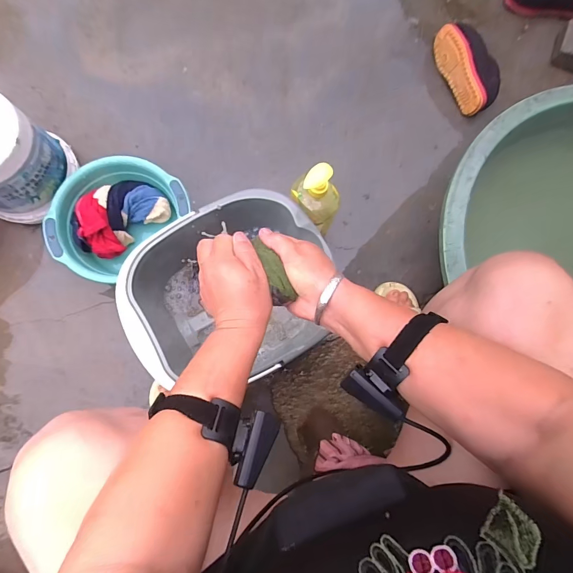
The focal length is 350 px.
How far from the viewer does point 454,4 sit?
951 mm

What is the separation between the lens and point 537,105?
681 millimetres

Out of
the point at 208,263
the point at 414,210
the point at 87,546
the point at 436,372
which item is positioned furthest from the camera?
the point at 414,210

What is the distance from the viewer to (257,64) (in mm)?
885

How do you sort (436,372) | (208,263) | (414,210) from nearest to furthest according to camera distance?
1. (436,372)
2. (208,263)
3. (414,210)

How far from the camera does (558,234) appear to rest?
3.128 feet

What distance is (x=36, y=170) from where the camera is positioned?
689 mm

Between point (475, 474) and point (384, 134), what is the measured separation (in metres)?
0.750

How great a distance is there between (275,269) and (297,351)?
25.5cm

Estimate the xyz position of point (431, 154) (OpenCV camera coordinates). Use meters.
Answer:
(0.350, -0.319, 0.855)

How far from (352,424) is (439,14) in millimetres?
1041

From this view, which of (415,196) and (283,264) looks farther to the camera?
(415,196)

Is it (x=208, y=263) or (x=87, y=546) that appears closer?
(x=87, y=546)

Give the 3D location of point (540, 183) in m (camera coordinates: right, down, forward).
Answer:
(0.687, -0.279, 0.960)

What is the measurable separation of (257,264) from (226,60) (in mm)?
741

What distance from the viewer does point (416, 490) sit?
0.319 metres

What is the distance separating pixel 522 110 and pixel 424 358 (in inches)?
24.96

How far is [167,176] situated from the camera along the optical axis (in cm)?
74.2

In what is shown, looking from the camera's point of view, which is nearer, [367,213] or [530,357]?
[530,357]

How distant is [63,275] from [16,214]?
165 millimetres

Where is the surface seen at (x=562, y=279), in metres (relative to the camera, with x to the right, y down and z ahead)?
(0.264, -0.007, 0.338)

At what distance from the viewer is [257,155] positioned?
2.809 ft

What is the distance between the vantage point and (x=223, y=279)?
0.373 meters
